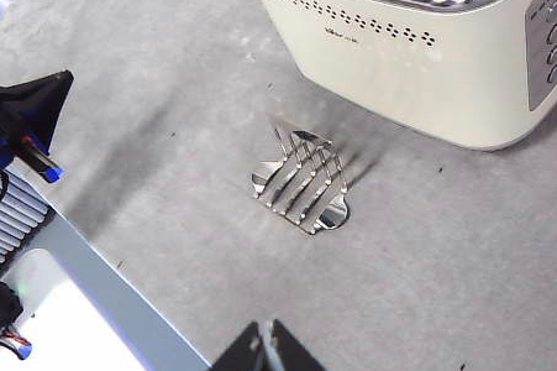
Query: What is the fingertip distance to the toaster at pixel column 460, row 38?
Result: 28.2 cm
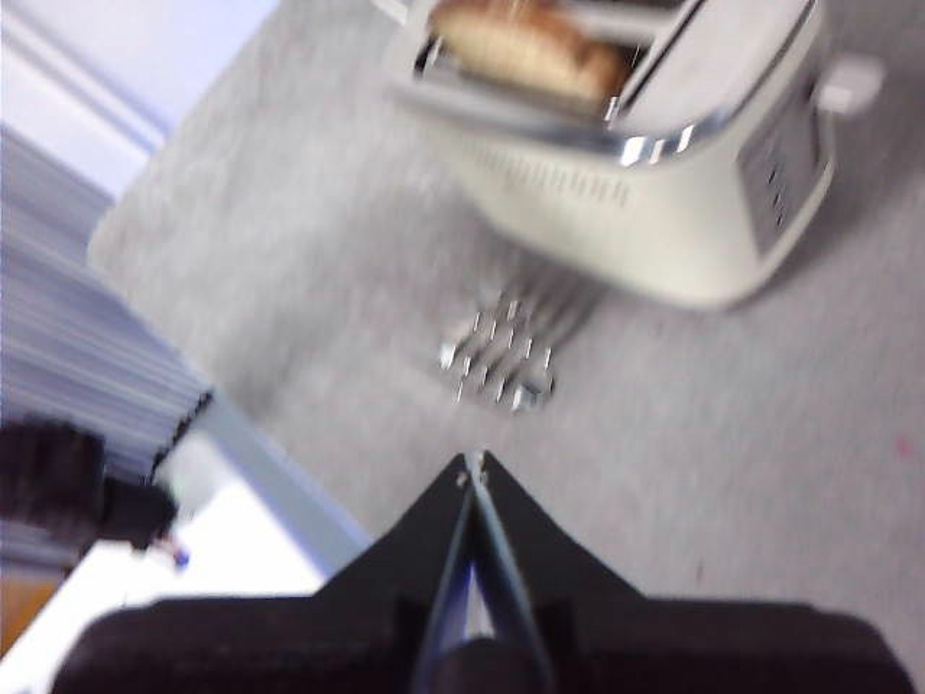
Query: What is the fingertip distance to the bread at pixel column 515, row 42?
Result: 27.9 cm
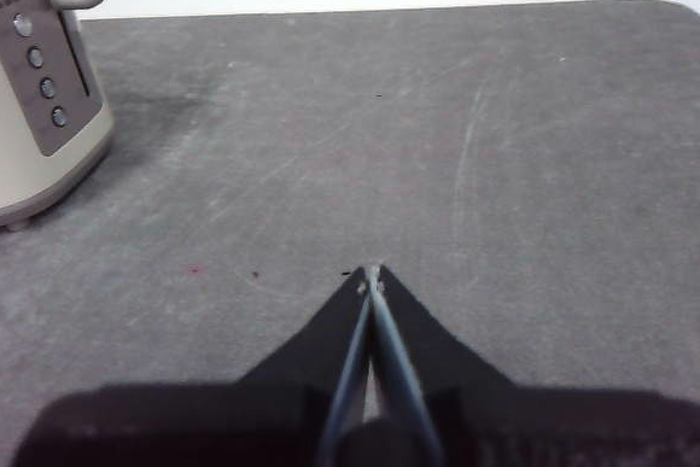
Query: What is the fingertip distance to the toaster at pixel column 44, row 110?
Result: 31.9 cm
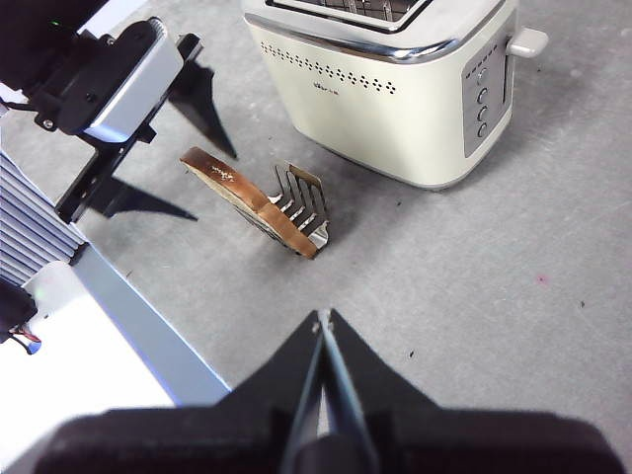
Query: What is the fingertip distance to the toaster at pixel column 400, row 84?
Result: 28.2 cm
